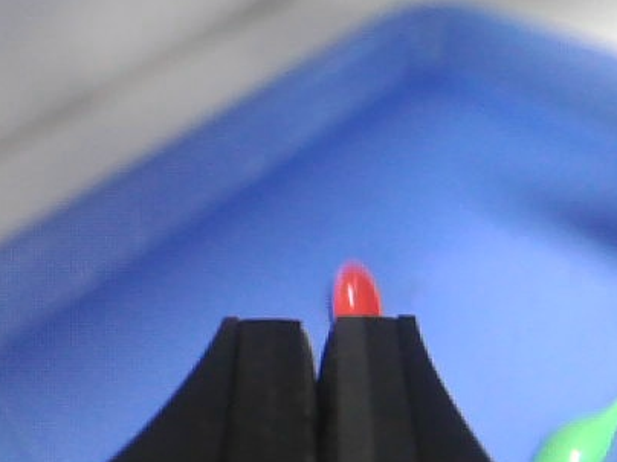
Is the separation between point (458,165) and the camera under 60 cm?
Answer:
yep
Now find how far point (341,125) is from point (458,165). Report lengths in centimetres. Digits only.
Answer:
7.2
Judge whether point (122,3) lies more than 78 cm away from the camera.
Answer:
nope
What's the camera depth reading for point (96,269)? Report lengths in centimetres. Digits only.
Answer:
34.7
